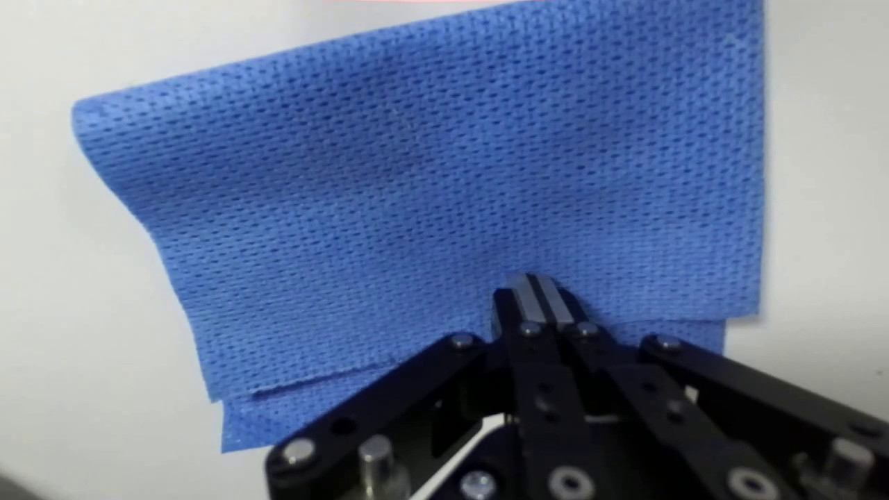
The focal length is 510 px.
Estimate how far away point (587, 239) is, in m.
0.167
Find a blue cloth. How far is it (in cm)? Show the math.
Position in the image: (365, 171)
Edges: (167, 269), (762, 142)
Size in pixels = √((762 - 167)² + (269 - 142)²) = 608 px
Physical size ≈ 19.1 cm
Distance = focal length · physical size / size in pixels = 510 · 19.1 / 608 = 16.0 cm
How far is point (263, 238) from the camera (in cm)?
16.3
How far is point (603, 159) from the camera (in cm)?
15.4
